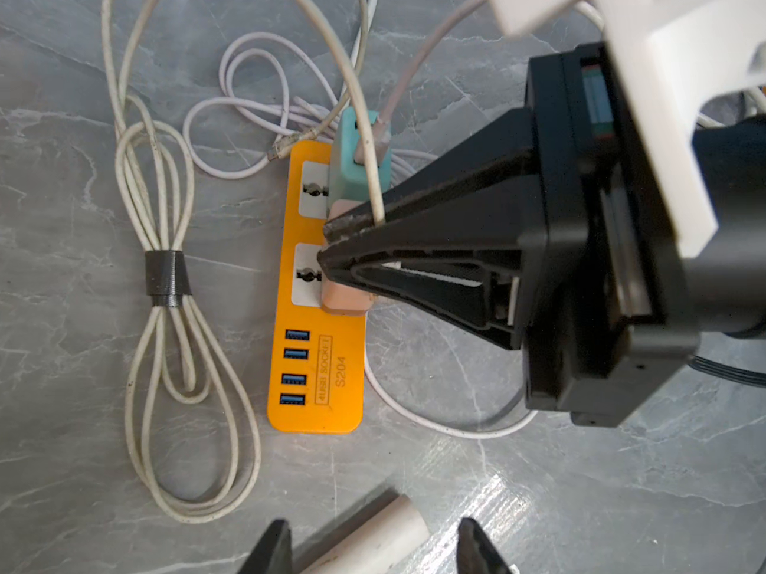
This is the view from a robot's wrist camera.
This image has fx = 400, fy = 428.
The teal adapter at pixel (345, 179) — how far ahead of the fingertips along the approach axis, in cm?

13 centimeters

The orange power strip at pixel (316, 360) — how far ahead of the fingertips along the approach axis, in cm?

11 centimeters

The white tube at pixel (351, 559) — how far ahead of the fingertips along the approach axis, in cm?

6 centimeters

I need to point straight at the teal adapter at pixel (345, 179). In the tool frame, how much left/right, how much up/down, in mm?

14 millimeters to the left / 57 millimeters up

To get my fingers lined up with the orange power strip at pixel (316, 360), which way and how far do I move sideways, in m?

0.03 meters to the left

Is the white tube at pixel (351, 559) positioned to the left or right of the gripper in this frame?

left

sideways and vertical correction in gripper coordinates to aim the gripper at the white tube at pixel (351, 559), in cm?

1 centimeter to the left / 11 centimeters down

